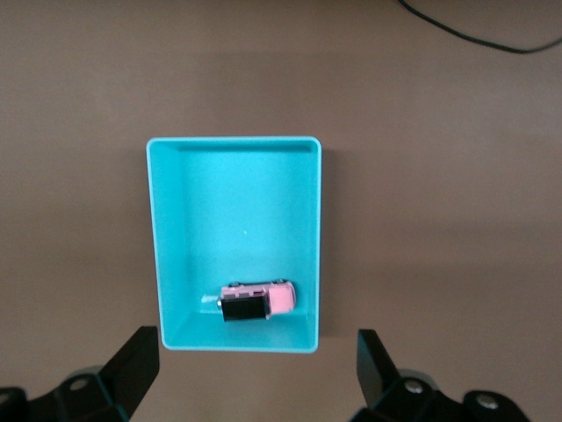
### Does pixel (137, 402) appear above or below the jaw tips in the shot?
Below.

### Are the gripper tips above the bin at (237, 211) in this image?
No.

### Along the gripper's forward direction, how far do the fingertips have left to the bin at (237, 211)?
42.0 centimetres.

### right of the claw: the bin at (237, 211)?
No.

